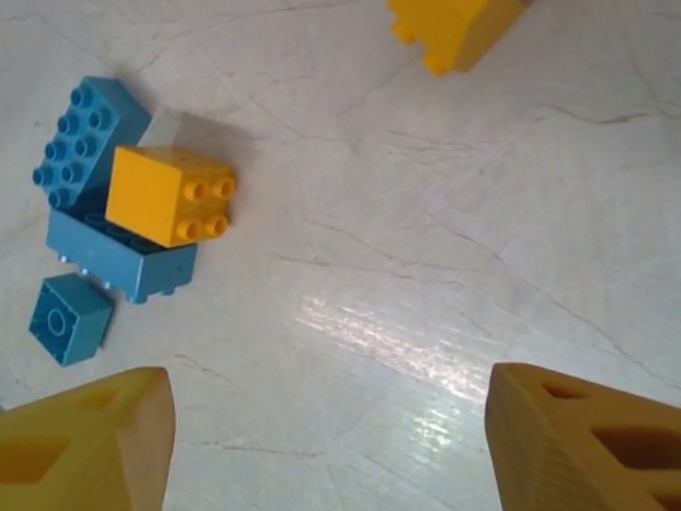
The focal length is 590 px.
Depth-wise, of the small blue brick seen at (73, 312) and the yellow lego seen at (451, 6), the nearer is the yellow lego.
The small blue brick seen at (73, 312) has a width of 38 mm.
